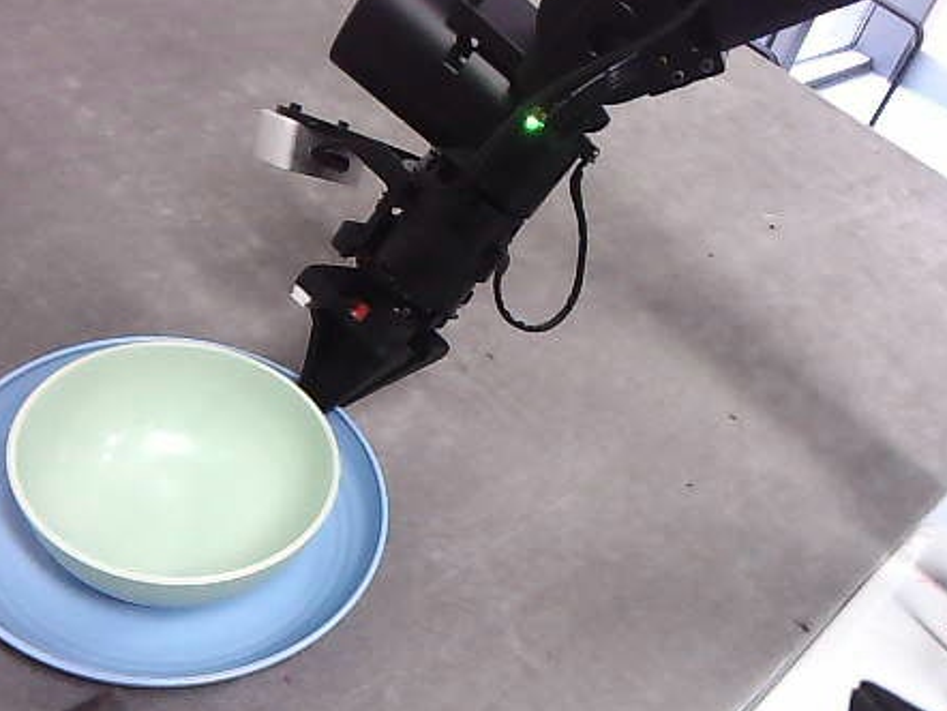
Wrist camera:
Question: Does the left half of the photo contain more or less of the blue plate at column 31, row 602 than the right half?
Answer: More.

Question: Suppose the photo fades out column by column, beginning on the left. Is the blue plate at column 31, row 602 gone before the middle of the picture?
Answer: Yes.

